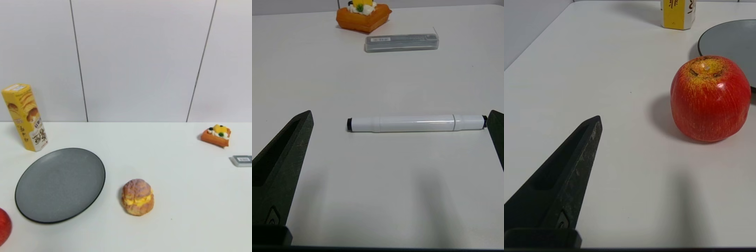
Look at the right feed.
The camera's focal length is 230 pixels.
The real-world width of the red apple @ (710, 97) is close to 7.2 cm.
